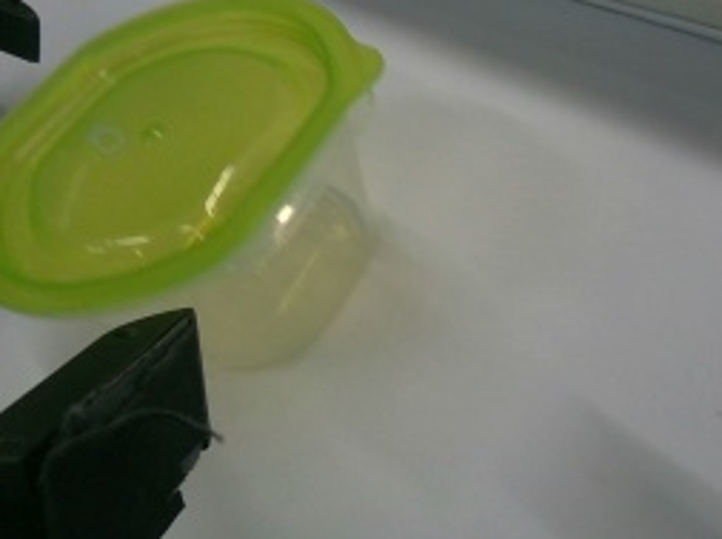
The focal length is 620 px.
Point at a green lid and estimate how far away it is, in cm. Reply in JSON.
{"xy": [135, 169], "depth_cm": 15.5}
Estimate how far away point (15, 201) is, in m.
0.153
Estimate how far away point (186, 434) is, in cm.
8.3
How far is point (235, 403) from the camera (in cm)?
17.7
